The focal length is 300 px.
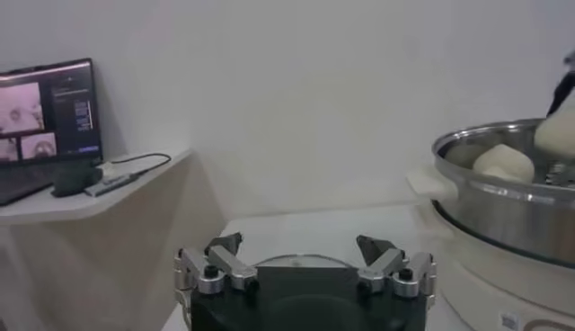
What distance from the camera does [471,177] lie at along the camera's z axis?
0.32 metres

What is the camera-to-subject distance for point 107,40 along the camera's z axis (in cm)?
73.7

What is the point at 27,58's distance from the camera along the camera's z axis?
782mm

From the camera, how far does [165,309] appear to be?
3.025ft

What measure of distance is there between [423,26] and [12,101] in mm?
1043

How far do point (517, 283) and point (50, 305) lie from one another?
50.52 inches

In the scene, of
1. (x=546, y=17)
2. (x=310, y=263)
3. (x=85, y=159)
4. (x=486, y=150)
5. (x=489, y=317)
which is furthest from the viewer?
(x=85, y=159)

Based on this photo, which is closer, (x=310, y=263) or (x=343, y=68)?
(x=310, y=263)

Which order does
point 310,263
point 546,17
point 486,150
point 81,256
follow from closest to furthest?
point 486,150
point 310,263
point 546,17
point 81,256

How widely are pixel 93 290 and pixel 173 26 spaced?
0.84m

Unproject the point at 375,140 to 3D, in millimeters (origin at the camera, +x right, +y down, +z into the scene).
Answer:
(208, -70, 706)

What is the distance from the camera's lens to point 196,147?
2.533ft

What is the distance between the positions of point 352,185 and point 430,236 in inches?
14.59

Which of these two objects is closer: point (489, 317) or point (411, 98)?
point (489, 317)

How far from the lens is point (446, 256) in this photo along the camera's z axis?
401mm

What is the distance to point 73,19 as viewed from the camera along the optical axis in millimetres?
736

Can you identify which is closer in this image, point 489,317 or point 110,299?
point 489,317

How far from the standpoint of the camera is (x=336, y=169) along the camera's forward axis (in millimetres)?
735

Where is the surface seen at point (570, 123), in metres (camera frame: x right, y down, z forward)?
(0.321, -0.053, 0.334)

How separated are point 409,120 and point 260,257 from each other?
45.5 cm

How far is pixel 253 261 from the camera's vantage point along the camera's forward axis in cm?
60.1

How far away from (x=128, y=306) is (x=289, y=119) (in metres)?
0.79

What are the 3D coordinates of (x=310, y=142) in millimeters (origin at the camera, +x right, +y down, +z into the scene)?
(56, -68, 728)
